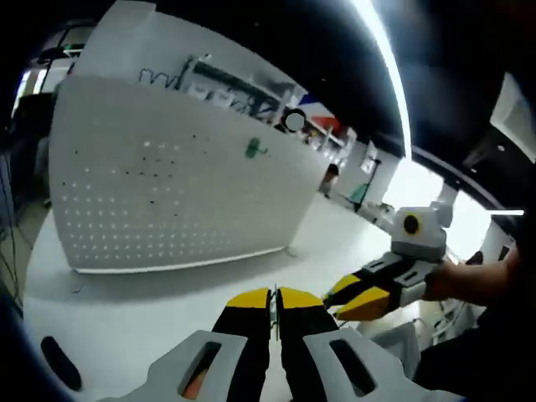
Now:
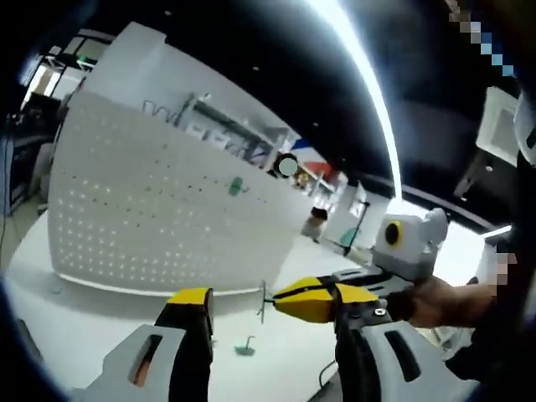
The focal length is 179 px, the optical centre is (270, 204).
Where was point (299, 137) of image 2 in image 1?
[306, 92]
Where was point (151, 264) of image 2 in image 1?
[168, 238]
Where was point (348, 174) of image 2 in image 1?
[358, 131]
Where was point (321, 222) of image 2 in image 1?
[331, 177]
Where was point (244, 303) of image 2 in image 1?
[265, 265]
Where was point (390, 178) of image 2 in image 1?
[401, 137]
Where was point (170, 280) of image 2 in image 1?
[190, 251]
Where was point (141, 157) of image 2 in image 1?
[148, 130]
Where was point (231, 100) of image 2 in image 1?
[233, 58]
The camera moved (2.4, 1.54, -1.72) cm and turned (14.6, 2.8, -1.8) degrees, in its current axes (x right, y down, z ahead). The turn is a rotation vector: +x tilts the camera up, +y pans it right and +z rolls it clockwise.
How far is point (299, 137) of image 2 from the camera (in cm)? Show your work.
In image 1: (306, 92)
Lens distortion: too large to triangulate
Depth by eye ≈ 370.1 cm
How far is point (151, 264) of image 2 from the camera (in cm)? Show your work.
In image 1: (168, 238)
Lens distortion: too large to triangulate
Depth by eye ≈ 30.3 cm
